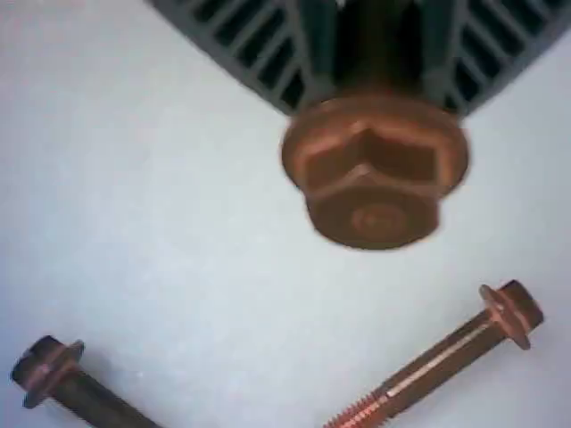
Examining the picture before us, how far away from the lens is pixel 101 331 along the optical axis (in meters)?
0.268

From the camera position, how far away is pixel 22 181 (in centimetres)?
24.8

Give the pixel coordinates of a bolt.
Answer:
(375, 174)

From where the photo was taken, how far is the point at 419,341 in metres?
0.263

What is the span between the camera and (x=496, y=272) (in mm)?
252

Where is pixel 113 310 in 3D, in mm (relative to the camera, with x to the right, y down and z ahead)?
(-106, 66, 265)

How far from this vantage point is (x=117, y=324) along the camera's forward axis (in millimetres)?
267

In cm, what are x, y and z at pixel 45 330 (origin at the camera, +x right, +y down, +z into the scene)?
(-15.3, 8.0, 26.9)

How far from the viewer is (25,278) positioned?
0.860 feet

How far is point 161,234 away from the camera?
0.253 meters

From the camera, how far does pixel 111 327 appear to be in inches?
10.55
